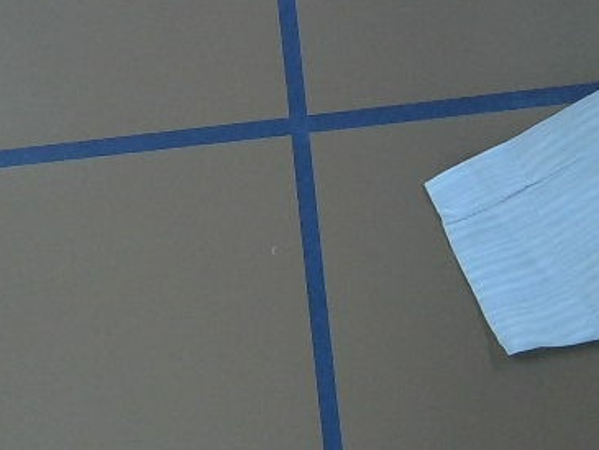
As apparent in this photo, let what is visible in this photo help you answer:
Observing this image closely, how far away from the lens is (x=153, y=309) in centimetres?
40.9

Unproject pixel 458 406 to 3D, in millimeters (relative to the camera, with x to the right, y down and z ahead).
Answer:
(82, 94, 403)

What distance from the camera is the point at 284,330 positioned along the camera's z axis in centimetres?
40.8

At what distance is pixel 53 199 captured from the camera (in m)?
0.41

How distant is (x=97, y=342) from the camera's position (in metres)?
0.41

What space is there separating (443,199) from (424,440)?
12.6 centimetres

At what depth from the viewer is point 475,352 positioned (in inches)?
15.97

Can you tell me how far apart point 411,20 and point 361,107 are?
55 millimetres

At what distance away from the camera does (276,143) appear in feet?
1.36

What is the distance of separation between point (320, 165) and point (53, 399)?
193 millimetres

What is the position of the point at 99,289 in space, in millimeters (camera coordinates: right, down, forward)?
(-109, 35, 411)

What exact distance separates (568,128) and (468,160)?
55mm

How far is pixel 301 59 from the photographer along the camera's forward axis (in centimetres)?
42.0

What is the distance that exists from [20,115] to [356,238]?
20.0 cm

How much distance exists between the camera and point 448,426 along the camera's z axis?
1.320 feet

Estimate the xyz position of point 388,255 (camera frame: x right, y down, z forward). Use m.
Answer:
(0.047, 0.016, 0.410)

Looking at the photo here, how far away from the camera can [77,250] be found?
16.25 inches

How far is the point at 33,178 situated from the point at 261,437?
0.620 feet
